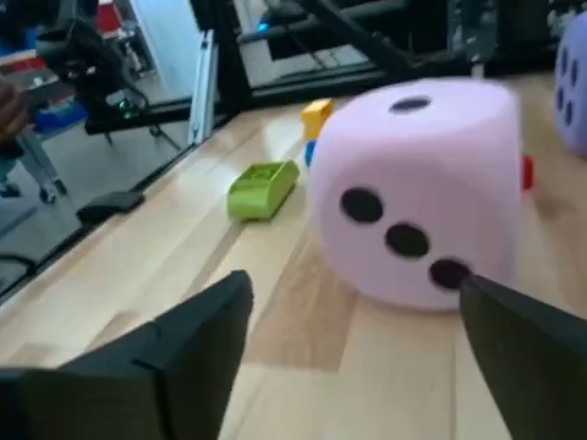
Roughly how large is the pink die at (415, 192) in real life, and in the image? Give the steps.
True span ≈ 10.0 cm
Edges: (415, 82), (415, 307)
Span in the image = 307 − 82 = 225 px
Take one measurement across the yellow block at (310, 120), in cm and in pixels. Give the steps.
True span ≈ 3.8 cm
Edges: (303, 134), (323, 99)
Span in the image = √((323 − 303)² + (134 − 99)²) = 40 px
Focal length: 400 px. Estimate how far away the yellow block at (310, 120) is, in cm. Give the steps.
Distance = focal length × true span ÷ span in the image = 400 × 3.8 ÷ 40 = 38.0 cm
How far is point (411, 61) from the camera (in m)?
0.477
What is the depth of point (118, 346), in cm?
6.5
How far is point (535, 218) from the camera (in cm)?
21.2
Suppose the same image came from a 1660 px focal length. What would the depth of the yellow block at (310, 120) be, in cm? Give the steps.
Distance = focal length × true span ÷ span in the image = 1660 × 3.8 ÷ 40 = 157.7 cm
